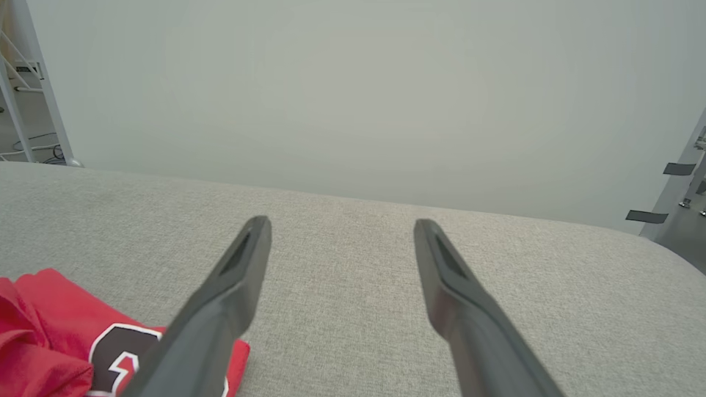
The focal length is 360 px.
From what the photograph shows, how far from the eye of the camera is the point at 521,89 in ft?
1.887

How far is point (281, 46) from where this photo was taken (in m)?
0.596

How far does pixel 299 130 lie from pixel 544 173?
1.426 ft

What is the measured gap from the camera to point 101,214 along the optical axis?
0.374 meters

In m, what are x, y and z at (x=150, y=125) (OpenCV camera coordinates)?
(-0.416, -0.149, 0.710)

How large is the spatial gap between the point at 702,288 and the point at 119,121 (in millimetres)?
941

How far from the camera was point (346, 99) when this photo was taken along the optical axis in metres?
0.623

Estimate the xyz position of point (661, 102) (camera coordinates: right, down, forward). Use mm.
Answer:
(461, -144, 555)

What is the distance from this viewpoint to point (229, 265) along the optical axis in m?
0.088

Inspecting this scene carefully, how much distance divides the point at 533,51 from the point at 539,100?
7.6cm

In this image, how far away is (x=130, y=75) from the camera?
2.173 ft

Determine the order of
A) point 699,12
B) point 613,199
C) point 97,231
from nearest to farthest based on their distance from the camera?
point 97,231
point 699,12
point 613,199

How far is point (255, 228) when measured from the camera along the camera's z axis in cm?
10.0

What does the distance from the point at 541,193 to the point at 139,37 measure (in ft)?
2.536

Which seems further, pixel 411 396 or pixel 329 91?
pixel 329 91

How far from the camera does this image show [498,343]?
6.9 centimetres

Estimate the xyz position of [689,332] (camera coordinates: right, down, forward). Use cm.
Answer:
(27.8, 11.1, 30.7)

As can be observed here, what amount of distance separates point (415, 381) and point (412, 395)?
1.1cm

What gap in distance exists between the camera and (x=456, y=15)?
1.767ft

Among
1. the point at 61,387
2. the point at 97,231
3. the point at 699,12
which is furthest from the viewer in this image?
the point at 699,12

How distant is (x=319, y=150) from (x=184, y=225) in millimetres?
350

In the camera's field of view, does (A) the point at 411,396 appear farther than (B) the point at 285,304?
No

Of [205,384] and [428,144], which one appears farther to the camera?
[428,144]
